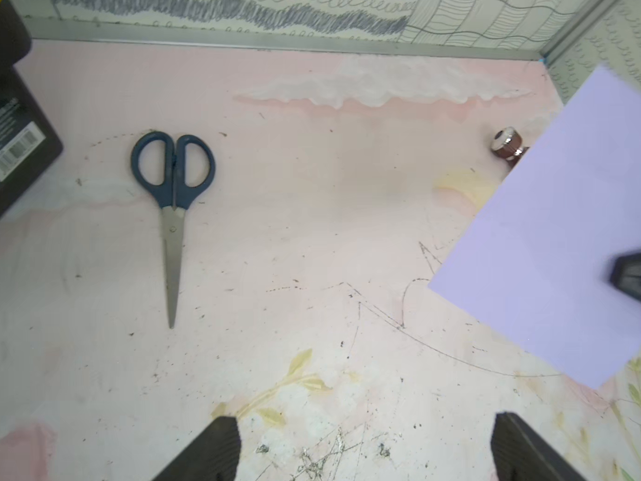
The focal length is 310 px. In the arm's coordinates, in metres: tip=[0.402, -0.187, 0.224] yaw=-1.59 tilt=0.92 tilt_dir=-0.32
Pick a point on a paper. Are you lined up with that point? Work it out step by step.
Paper: pixel (590, 200)
Where the gripper would land if lowered straight down: (280, 409)
Error right in the picture ≈ 0.111 m
Error up in the picture ≈ 0.091 m
Picture right, in the arm's axes = (cos(yaw), sin(yaw)) = (cos(-1.59), sin(-1.59)) = (-0.019, -1.000)
Picture up, in the arm's axes = (-sin(yaw), cos(yaw)) = (1.000, -0.019)
Move = error right · picture right + error up · picture up = 0.111 · (-0.019, -1.000) + 0.091 · (1.000, -0.019) = (0.089, -0.113) m
Target = tip + move = (0.402, -0.187) + (0.089, -0.113) = (0.491, -0.300) m
Distance to move = √(0.089² + (-0.113)²) = 0.144 m
Lined up (within 0.02 m)? 0.144 ≥ 0.02, so no
